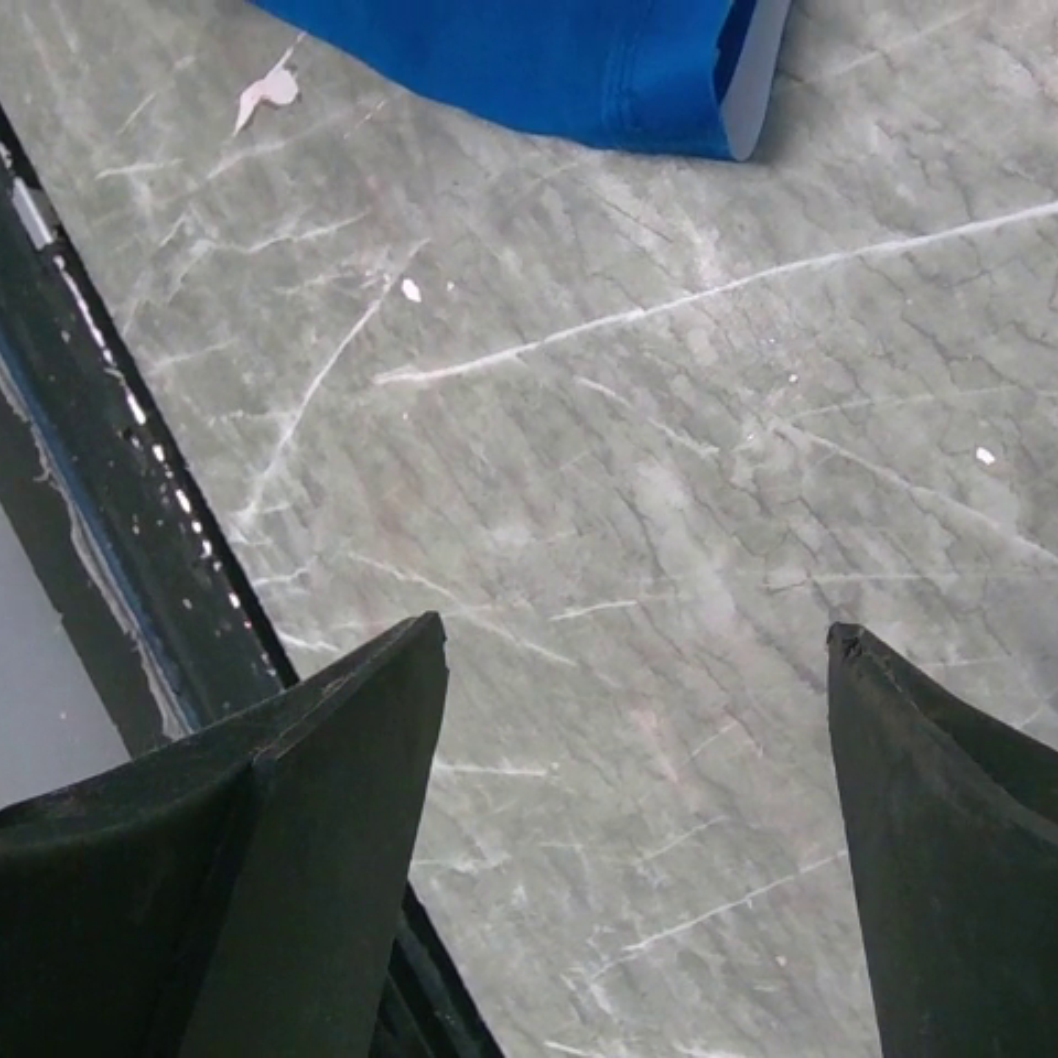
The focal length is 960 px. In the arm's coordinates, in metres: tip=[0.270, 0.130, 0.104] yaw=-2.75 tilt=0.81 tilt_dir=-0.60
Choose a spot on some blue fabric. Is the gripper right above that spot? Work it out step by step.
Blue fabric: pixel (591, 71)
Going straight down, the gripper lands at: (844, 527)
Error right in the picture ~ -0.058 m
Error up in the picture ~ 0.105 m
Picture right, in the arm's axes = (cos(yaw), sin(yaw)) = (cos(-2.75), sin(-2.75)) = (-0.924, -0.382)
Picture up, in the arm's axes = (-sin(yaw), cos(yaw)) = (0.382, -0.924)
Move = error right * picture right + error up * picture up = -0.058 * (-0.924, -0.382) + 0.105 * (0.382, -0.924) = (0.094, -0.075) m
New position = tip + move = (0.270, 0.130) + (0.094, -0.075) = (0.364, 0.055) m
Length of the move = sqrt(0.094**2 + (-0.075)**2) = 0.120 m
Lined up (within 0.02 m)? 0.120 >= 0.02, so no
